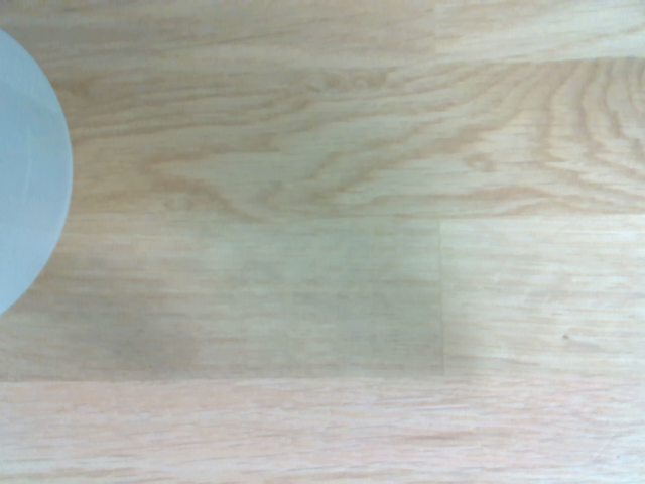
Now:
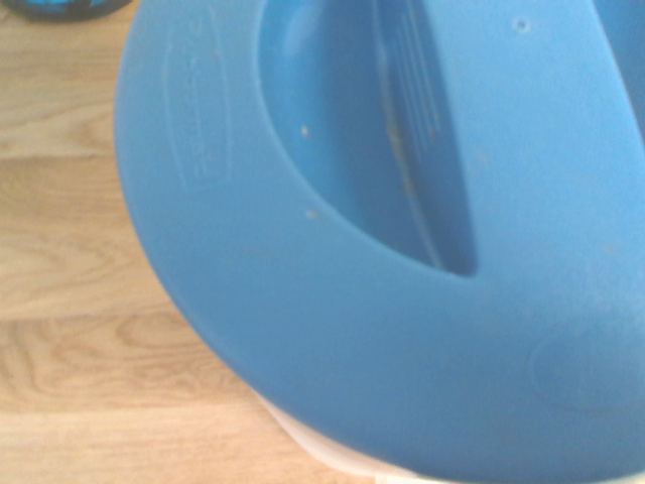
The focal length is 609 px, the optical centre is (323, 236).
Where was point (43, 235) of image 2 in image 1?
out of view
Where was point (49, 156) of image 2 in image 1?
out of view
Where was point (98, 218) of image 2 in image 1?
out of view
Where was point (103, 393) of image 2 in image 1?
out of view
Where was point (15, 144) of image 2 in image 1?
out of view
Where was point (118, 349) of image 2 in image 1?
out of view
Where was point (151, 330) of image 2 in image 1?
out of view
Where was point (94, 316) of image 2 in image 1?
out of view
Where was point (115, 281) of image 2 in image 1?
out of view
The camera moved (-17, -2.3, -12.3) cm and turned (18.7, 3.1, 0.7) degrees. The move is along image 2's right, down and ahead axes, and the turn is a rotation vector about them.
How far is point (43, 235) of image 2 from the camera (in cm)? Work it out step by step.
In image 1: out of view, so can't triangulate
Estimated depth: about 35.2 cm
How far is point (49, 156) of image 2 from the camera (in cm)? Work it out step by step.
In image 1: out of view, so can't triangulate
Estimated depth: about 37.1 cm
